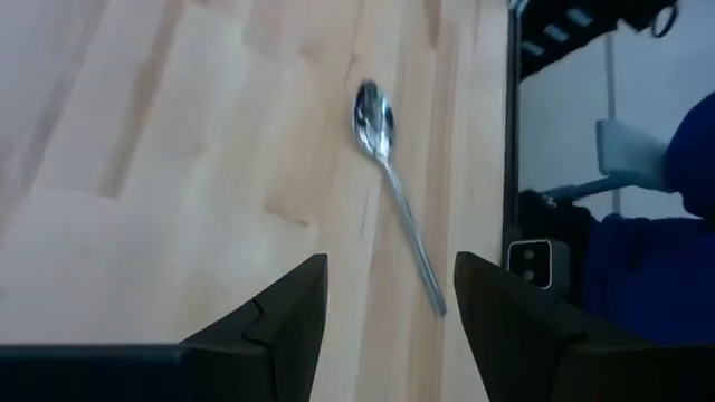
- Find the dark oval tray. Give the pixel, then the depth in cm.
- dark oval tray not visible
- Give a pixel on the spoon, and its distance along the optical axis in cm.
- x=384, y=156, 30.3 cm
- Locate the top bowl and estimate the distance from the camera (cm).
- not found
